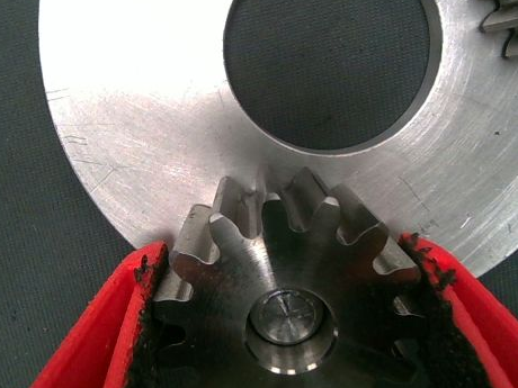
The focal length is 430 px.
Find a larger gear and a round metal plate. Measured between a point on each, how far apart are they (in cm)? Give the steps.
Larger gear: at (287, 282), depth ≈ 7.5 cm
Round metal plate: at (497, 141), depth ≈ 10.2 cm
Offset in the image plane ≈ 5.8 cm
Depth offset = 10.2 − 7.5 = 2.7 cm
Straight-line distance = √(offset in the image plane² + depth offset²) = √(5.8² + 2.7²) = 6.4 cm
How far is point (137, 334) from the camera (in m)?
0.07
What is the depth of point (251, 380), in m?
0.08
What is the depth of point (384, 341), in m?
0.08
